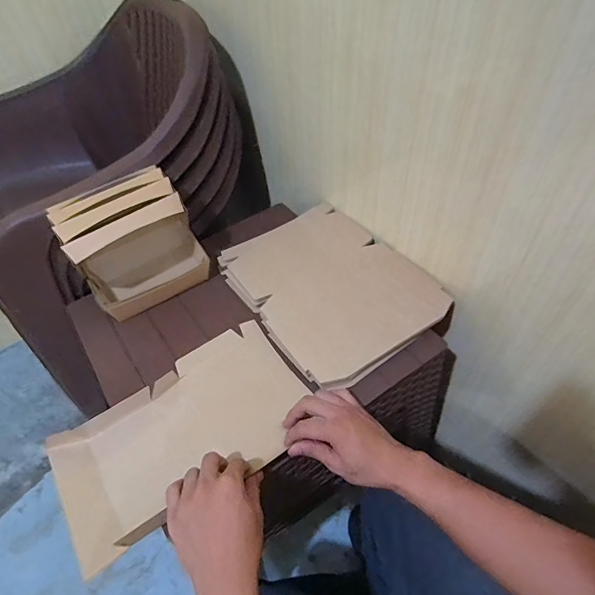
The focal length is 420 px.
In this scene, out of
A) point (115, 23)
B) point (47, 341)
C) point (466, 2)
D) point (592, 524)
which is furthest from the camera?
point (115, 23)

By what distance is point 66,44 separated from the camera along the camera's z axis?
1053mm

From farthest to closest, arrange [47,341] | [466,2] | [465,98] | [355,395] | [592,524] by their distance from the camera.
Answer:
[47,341], [592,524], [355,395], [465,98], [466,2]

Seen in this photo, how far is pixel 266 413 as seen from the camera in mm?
571

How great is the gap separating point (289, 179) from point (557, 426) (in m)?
0.640

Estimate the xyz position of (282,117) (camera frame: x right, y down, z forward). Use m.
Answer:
(-0.029, -0.334, 0.800)

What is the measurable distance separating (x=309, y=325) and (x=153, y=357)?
9.45 inches

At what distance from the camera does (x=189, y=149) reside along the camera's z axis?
75.2 cm

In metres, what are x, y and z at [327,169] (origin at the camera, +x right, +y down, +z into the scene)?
(0.052, -0.227, 0.768)

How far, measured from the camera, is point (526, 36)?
1.348 ft

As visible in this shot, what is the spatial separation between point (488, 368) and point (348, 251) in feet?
0.954

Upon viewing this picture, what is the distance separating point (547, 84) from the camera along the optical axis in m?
0.413

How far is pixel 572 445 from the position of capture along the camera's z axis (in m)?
0.604

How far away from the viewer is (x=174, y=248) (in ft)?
2.471

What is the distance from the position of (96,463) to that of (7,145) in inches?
33.93

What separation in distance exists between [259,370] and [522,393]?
0.392 metres

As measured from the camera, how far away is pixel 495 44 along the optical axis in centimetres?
43.7

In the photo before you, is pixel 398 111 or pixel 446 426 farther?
pixel 446 426

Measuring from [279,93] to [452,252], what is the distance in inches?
16.76

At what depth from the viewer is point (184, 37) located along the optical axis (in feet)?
2.431

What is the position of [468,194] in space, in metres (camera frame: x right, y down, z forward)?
(0.215, -0.130, 0.544)

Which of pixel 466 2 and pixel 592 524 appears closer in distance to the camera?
pixel 466 2

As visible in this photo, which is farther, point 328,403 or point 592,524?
point 592,524
